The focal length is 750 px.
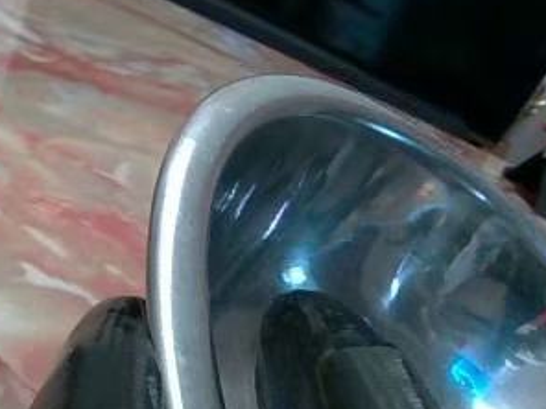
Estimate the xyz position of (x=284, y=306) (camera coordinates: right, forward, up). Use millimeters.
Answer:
(1, 93, -13)

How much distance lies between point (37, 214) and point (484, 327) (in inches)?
8.13

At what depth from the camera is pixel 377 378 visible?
7.2 cm

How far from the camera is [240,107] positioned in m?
0.130

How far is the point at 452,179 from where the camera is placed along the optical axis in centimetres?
18.6

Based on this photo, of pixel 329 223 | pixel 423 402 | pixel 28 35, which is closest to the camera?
pixel 423 402

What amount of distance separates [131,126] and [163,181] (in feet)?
1.268

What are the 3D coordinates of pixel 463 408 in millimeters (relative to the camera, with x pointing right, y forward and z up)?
(49, 199, -53)

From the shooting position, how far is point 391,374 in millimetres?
73

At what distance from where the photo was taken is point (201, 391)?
0.262 ft

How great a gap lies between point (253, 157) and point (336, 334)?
0.061 m

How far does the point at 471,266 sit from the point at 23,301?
16.2cm

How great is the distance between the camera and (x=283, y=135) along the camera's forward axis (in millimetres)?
144

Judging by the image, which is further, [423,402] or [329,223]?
[329,223]

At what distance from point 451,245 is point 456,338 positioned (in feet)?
0.083

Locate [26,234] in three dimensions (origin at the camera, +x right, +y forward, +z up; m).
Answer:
(-0.106, 0.310, -0.013)

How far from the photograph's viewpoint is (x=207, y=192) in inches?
4.20

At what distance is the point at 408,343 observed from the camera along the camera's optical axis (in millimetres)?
194

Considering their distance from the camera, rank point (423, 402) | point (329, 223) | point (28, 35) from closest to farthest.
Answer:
1. point (423, 402)
2. point (329, 223)
3. point (28, 35)

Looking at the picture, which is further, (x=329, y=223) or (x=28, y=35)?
(x=28, y=35)

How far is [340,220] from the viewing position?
0.563 ft
